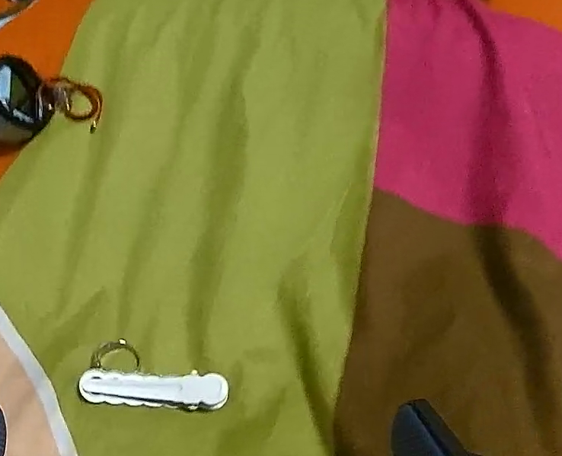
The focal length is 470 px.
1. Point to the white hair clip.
(154,390)
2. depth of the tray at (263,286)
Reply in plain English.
I can't tell, because I don't see any tray.
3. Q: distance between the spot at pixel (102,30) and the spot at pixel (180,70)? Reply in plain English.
I get 3.3 inches.
